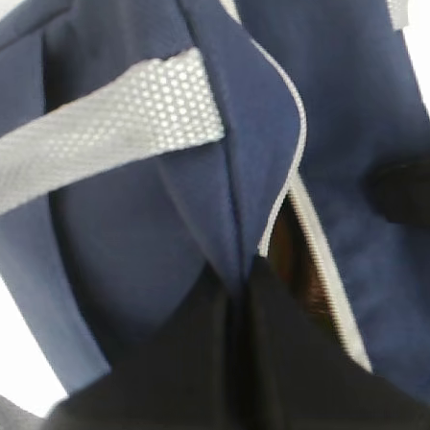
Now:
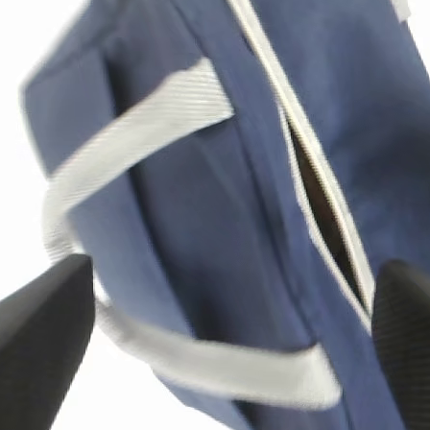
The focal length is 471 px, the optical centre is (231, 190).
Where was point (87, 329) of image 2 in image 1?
on the gripper
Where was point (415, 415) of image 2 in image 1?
on the gripper
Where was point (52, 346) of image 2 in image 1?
on the gripper
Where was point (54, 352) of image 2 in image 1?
on the gripper
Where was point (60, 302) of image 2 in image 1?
on the gripper
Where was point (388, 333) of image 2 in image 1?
on the gripper
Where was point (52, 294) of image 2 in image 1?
on the gripper
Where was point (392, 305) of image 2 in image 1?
on the gripper
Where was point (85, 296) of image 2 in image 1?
on the gripper
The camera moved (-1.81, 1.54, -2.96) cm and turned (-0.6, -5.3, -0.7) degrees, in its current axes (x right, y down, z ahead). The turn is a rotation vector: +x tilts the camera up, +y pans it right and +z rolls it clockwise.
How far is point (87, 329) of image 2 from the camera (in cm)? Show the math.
Same point in image 1: it moves with the camera, so can't triangulate
Depth by eye ≈ 11.7 cm
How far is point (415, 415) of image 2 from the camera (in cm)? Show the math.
Same point in image 1: it moves with the camera, so can't triangulate
Depth by eye ≈ 9.9 cm
